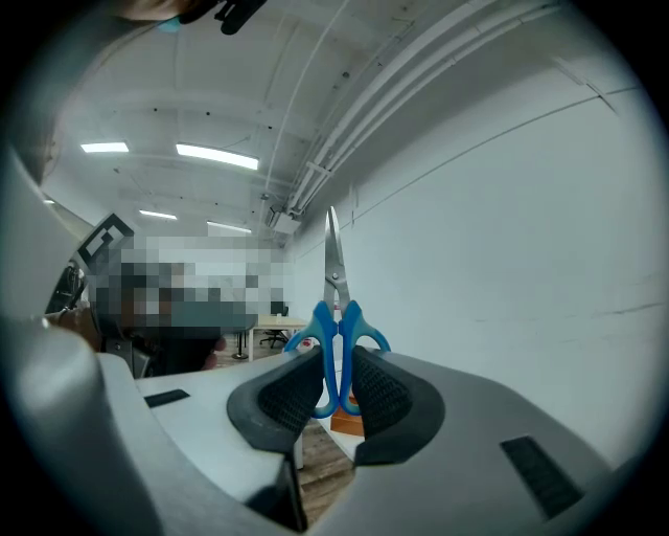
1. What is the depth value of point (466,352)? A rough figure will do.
68 centimetres from the camera.
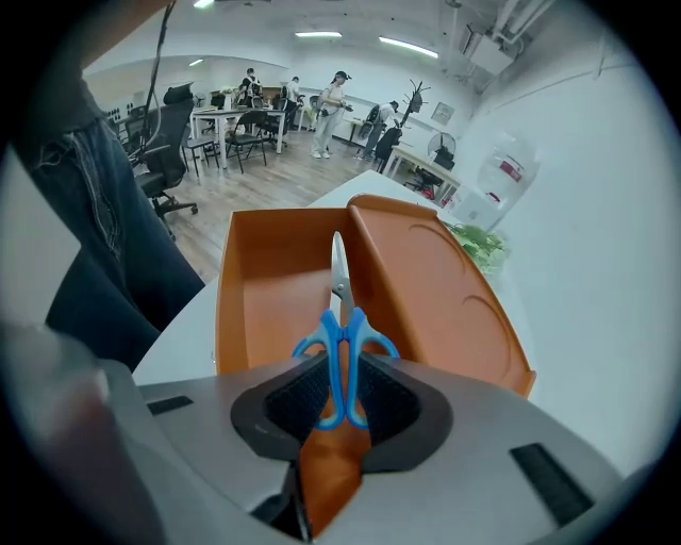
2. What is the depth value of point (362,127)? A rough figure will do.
349 centimetres from the camera.
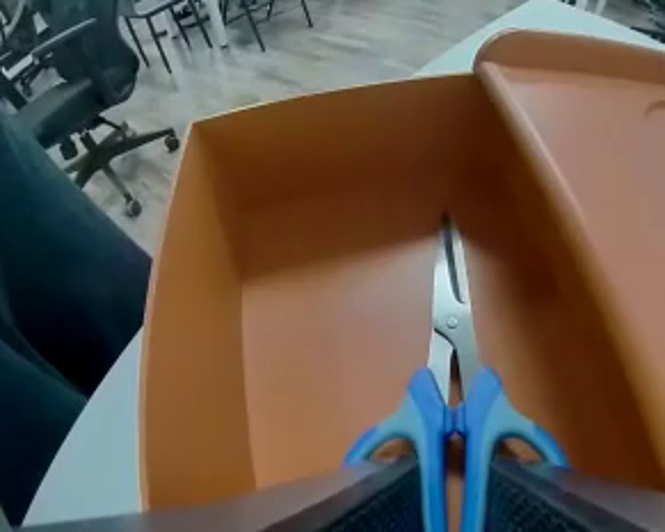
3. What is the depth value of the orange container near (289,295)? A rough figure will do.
16 centimetres from the camera.
